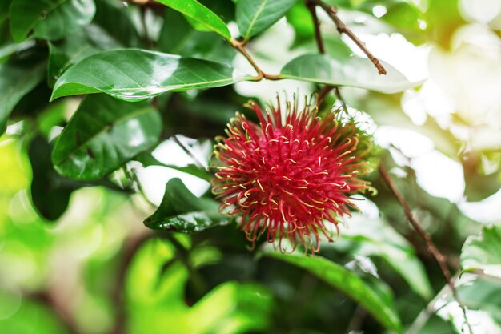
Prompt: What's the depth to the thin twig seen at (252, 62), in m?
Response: 0.299 metres

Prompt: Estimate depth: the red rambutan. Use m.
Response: 0.309 metres

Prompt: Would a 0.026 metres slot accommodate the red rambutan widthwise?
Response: No

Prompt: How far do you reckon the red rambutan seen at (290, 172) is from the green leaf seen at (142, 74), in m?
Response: 0.069 metres

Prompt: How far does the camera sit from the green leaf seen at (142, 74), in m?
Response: 0.282 metres

